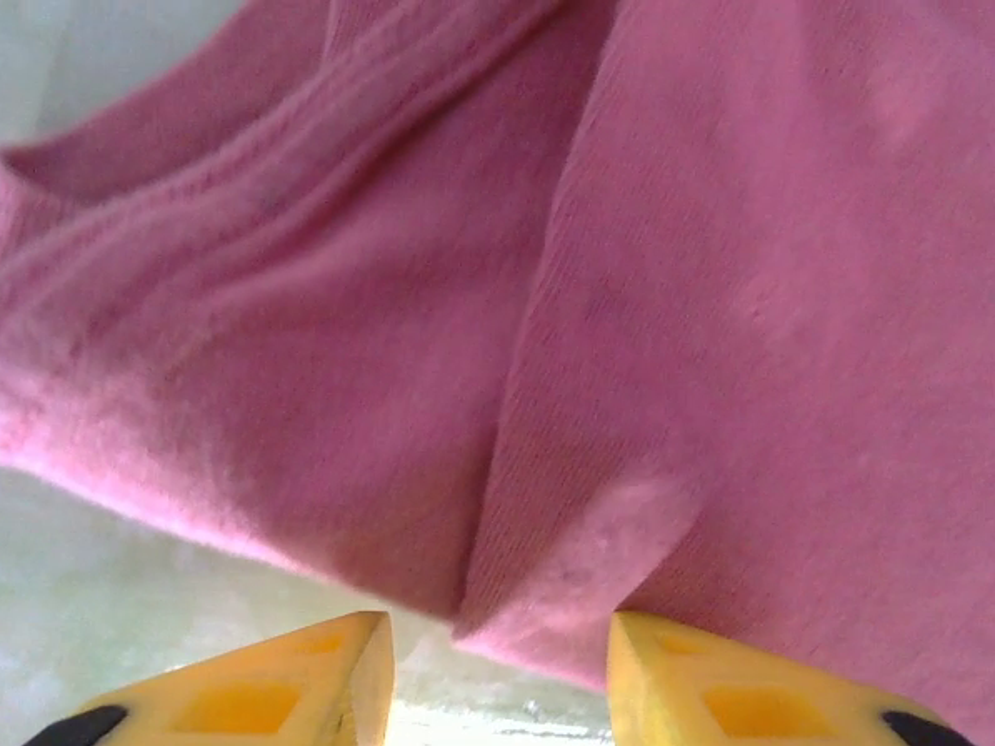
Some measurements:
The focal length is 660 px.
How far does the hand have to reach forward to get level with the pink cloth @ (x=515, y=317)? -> ~0.021 metres
